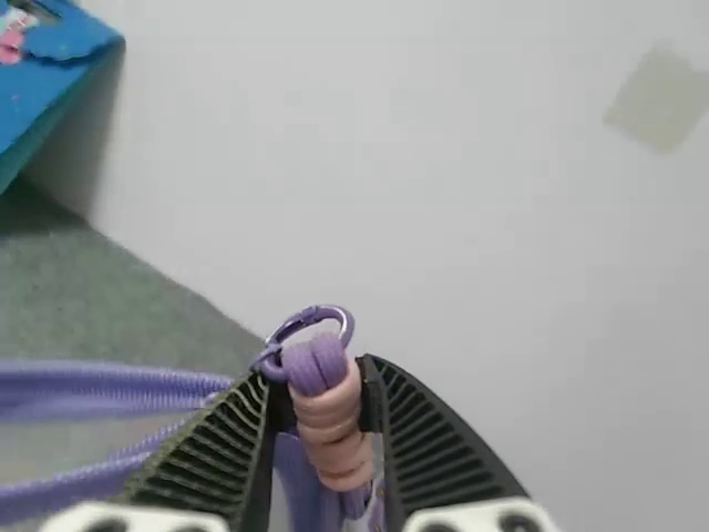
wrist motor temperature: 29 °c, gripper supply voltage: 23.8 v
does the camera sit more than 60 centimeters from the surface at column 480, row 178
No

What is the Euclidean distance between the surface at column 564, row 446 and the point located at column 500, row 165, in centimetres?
27.0 centimeters

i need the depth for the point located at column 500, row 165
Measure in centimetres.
42.5 centimeters

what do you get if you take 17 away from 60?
60 minus 17 is 43.

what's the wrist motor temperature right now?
the wrist motor is at 29 °c.

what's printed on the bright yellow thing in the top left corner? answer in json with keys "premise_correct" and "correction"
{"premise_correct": false, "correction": "the thing in the top left corner is mostly blue, not bright yellow"}

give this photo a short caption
gripper holding a corded, wrapped item

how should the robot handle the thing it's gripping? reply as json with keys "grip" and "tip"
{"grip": "gentle but firm", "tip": "move slowly so the loose cords don't snag"}

